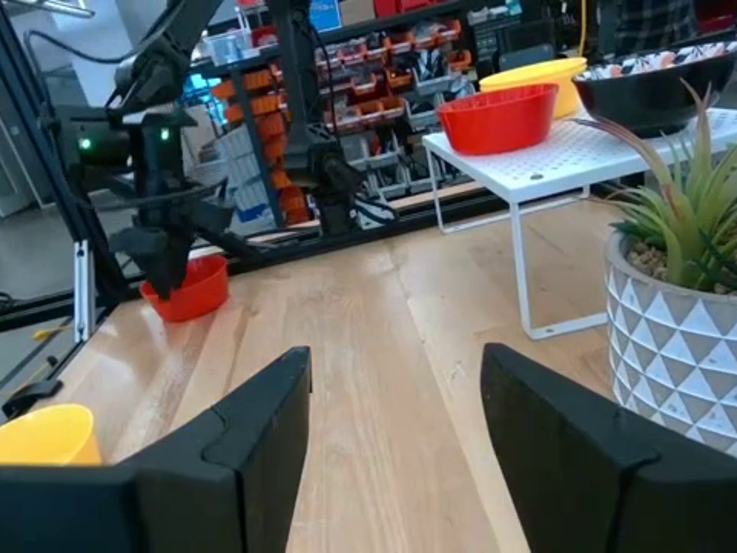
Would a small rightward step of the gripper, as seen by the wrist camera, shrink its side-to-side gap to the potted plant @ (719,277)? yes
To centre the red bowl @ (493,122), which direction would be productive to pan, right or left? right
